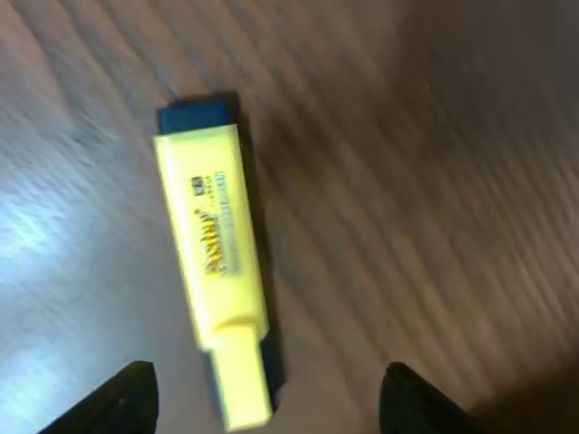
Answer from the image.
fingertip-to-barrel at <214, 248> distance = 0.05 metres
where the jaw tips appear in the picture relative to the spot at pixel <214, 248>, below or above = below
